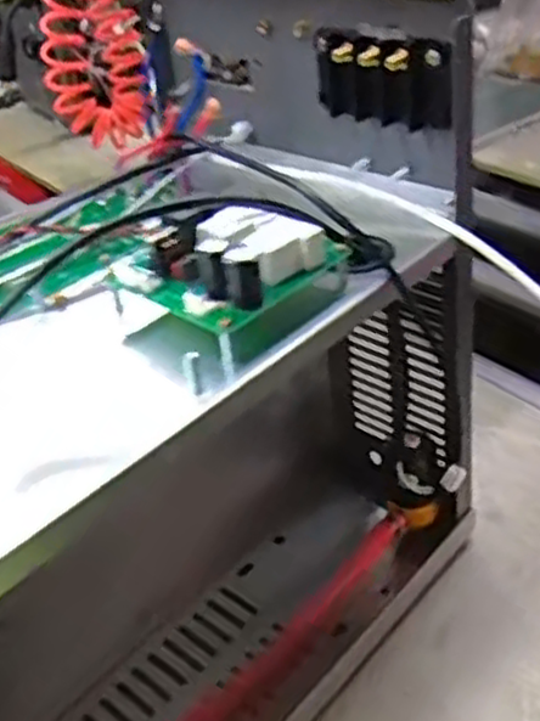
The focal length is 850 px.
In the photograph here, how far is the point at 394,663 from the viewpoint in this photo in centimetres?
54.1

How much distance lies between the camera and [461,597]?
0.578m

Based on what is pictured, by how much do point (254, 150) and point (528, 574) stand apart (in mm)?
345

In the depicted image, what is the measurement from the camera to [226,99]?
1.852 feet

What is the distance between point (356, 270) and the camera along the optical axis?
0.441 m

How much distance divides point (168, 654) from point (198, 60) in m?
0.375

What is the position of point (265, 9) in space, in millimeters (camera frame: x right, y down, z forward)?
(-3, -219, 513)

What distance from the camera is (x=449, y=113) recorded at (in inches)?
17.63

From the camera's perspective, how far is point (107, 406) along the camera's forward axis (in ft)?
1.332

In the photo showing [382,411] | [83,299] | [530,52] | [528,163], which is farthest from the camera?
[530,52]

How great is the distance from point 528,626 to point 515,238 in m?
0.611

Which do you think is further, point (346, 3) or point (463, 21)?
point (346, 3)

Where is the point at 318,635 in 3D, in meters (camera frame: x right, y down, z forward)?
(0.032, 0.177, 0.569)

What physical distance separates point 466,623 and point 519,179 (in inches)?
29.21

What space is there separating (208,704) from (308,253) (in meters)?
0.294

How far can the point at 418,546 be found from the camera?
0.604 meters

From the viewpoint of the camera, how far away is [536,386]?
2.525 feet

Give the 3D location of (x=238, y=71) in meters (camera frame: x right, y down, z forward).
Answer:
(-0.021, -0.191, 0.546)

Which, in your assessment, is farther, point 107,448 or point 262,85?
point 262,85

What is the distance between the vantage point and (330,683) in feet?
1.730

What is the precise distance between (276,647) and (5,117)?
123.1 cm

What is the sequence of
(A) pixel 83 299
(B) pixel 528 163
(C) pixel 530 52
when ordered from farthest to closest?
(C) pixel 530 52, (B) pixel 528 163, (A) pixel 83 299

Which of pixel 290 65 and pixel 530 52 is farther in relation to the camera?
pixel 530 52
